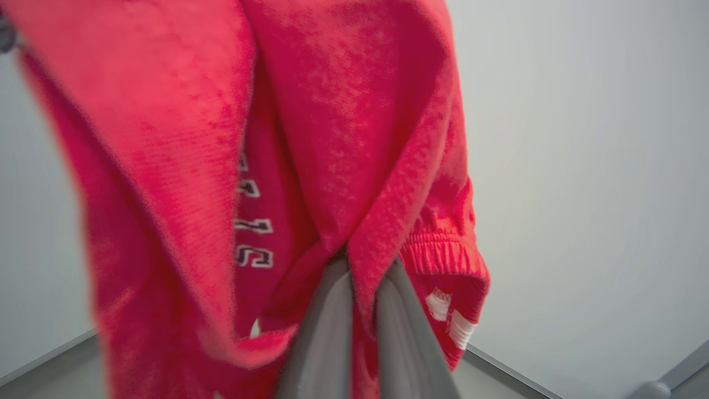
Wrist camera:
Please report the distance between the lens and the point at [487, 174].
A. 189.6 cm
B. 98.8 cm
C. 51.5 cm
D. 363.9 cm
C
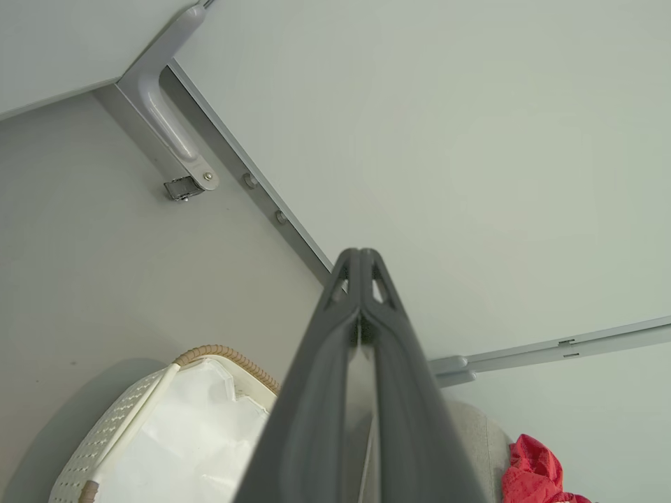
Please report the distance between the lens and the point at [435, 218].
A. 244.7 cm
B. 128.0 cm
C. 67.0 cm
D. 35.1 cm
C
